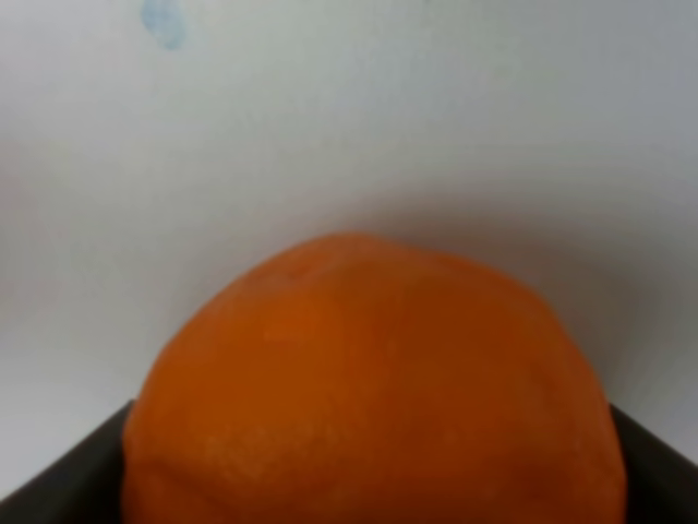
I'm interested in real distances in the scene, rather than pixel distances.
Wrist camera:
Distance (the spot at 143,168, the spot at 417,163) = 0.046 m
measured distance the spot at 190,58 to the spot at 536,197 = 0.059 m
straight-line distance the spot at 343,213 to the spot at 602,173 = 0.042 m
